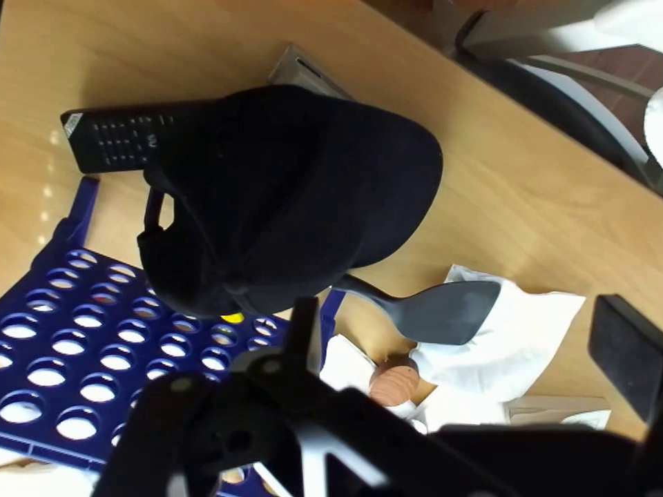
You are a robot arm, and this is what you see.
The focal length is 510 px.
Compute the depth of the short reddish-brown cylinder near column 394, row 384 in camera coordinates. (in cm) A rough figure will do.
58

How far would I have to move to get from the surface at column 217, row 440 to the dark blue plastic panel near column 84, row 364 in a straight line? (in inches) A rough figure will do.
12

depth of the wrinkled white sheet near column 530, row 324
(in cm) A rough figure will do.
56

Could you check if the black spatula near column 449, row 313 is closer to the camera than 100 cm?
Yes

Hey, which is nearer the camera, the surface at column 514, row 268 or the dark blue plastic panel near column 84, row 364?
dark blue plastic panel near column 84, row 364

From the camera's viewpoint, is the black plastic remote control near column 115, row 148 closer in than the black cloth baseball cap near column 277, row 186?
No

